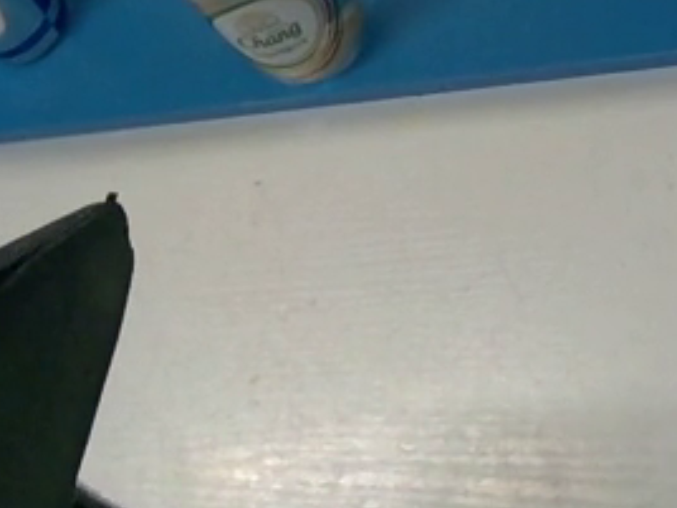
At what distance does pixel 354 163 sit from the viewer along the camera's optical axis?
0.477 meters

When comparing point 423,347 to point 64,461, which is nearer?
point 64,461

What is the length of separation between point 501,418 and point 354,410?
6.5 centimetres

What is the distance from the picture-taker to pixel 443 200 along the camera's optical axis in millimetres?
449

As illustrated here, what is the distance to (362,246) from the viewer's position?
1.509ft

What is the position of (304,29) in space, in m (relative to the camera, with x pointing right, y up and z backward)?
(-0.016, 0.103, -0.450)

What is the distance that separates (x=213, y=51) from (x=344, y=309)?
0.542ft

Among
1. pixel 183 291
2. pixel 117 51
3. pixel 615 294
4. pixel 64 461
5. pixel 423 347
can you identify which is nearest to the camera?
pixel 64 461

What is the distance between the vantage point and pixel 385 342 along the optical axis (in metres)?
0.439

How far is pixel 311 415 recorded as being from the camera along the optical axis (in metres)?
0.443

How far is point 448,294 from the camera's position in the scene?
1.424 feet

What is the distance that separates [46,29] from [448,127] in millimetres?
249

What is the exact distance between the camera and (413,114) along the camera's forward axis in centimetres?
47.1

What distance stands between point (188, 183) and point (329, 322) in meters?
0.116

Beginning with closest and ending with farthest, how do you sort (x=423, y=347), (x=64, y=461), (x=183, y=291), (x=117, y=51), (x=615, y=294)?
(x=64, y=461) < (x=615, y=294) < (x=423, y=347) < (x=183, y=291) < (x=117, y=51)

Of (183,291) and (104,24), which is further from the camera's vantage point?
(104,24)

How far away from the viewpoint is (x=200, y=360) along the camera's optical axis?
47.6cm

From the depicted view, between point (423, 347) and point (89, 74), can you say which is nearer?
point (423, 347)

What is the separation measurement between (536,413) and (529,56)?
15.8 centimetres

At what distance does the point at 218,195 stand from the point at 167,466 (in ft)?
0.420

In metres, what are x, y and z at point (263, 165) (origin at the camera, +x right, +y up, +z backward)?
(-0.036, 0.044, -0.498)

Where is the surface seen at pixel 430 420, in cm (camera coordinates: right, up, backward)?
(3.8, -6.7, -41.8)

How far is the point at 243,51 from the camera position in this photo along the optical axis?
0.468m
